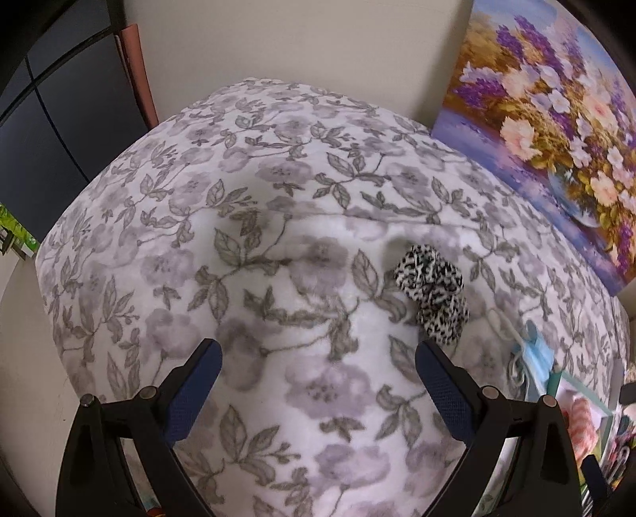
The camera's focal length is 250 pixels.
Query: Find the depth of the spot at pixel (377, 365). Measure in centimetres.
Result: Approximately 20.2cm
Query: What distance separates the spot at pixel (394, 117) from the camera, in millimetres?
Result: Approximately 390mm
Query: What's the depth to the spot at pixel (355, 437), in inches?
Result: Approximately 6.8in
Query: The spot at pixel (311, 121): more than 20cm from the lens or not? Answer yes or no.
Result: Yes
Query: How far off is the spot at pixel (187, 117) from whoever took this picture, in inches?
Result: Approximately 15.4in
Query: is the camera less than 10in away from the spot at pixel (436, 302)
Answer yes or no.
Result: Yes
